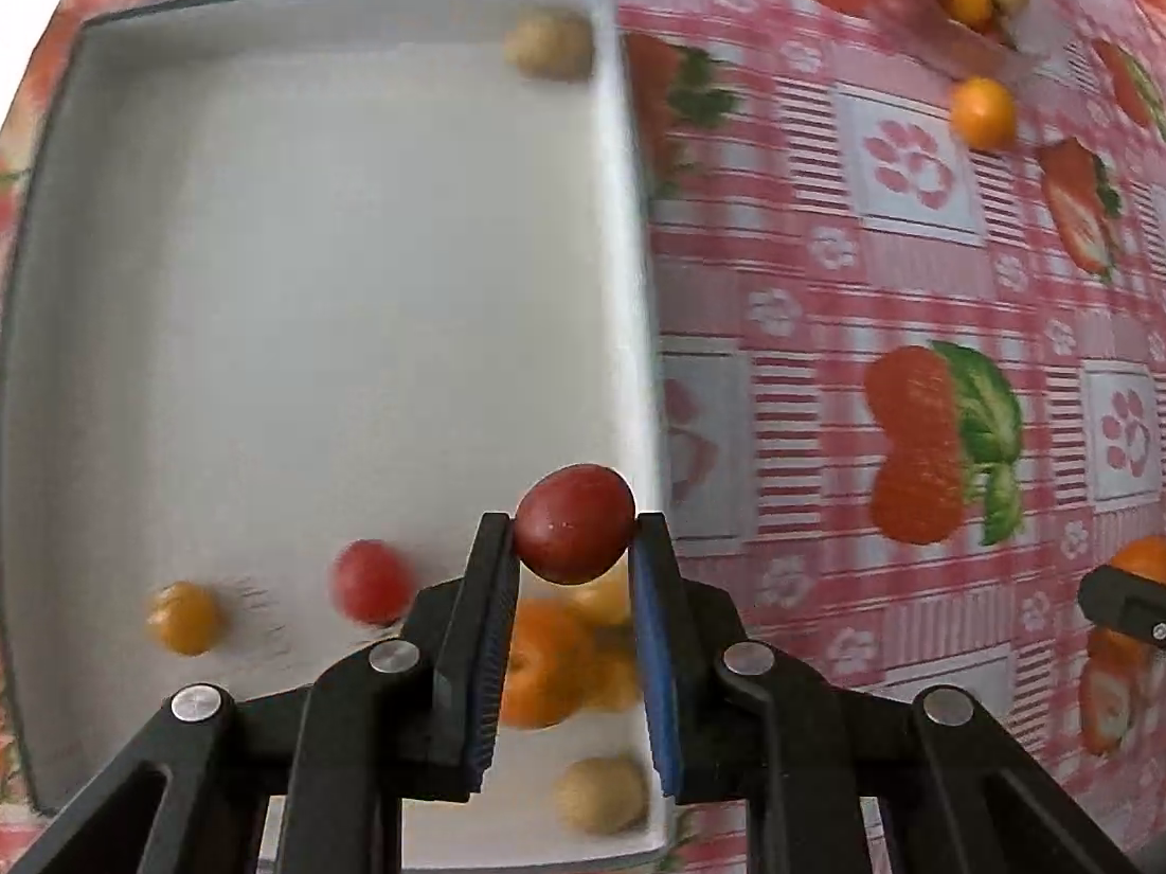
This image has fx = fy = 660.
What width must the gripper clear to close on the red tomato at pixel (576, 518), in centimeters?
2.2
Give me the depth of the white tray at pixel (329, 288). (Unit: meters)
0.211
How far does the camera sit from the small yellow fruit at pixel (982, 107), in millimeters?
245
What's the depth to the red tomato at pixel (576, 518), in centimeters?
11.5
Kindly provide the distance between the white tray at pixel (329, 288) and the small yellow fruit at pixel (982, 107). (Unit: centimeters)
29.1
